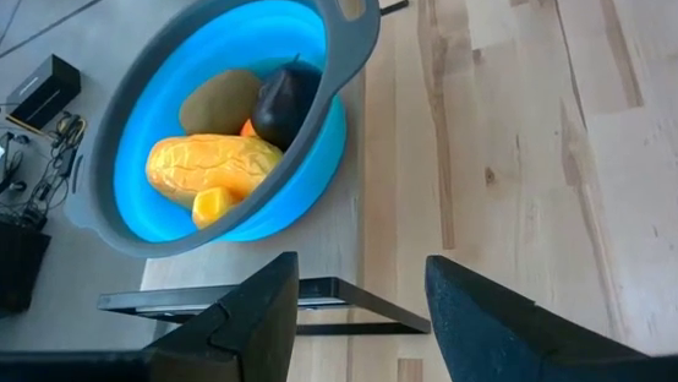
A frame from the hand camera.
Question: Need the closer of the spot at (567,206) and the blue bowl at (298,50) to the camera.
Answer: The blue bowl at (298,50)

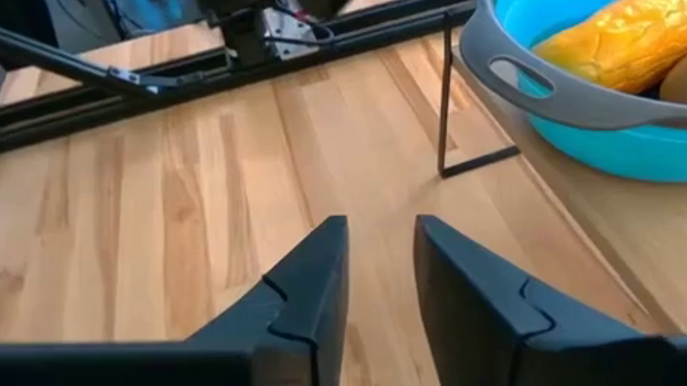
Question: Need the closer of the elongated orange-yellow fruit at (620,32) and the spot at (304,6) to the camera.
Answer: The spot at (304,6)

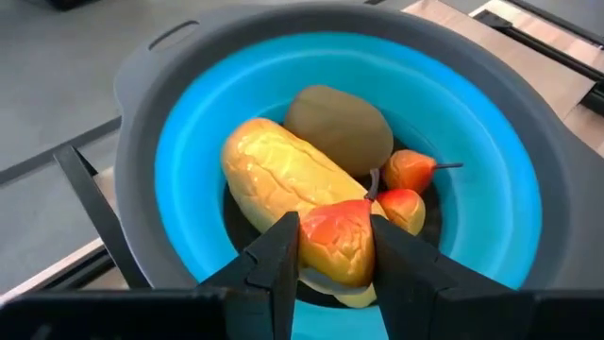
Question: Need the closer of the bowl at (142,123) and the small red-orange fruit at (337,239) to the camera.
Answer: The small red-orange fruit

